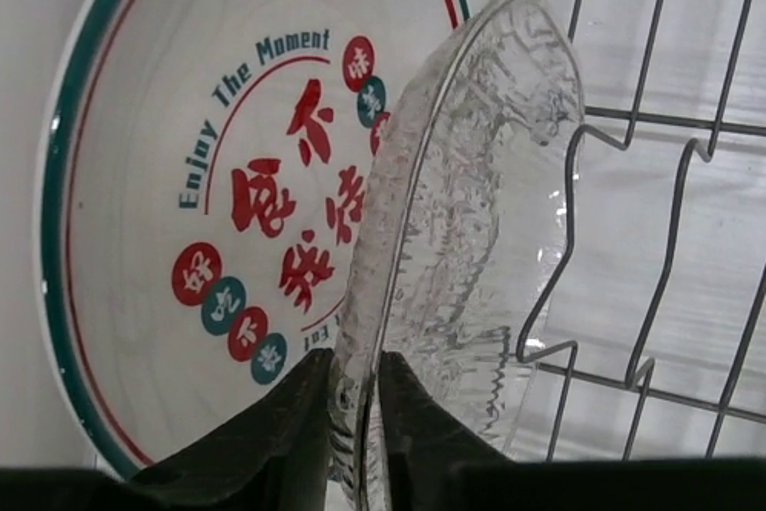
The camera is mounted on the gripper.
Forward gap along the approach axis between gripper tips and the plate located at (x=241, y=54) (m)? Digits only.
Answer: 0.070
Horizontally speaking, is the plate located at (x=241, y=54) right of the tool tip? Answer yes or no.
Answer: no
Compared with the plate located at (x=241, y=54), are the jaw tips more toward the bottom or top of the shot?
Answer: bottom
